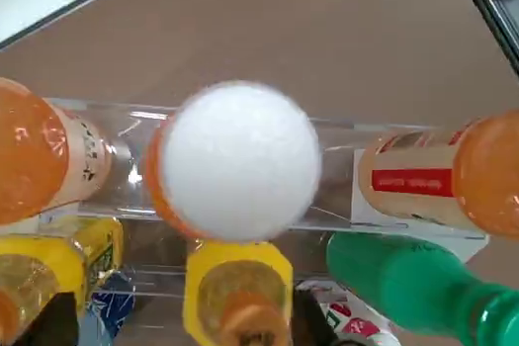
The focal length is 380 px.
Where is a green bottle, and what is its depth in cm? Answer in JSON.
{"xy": [410, 278], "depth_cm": 25.3}
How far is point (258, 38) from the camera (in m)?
0.475
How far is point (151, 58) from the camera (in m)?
0.467
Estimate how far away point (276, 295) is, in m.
0.153
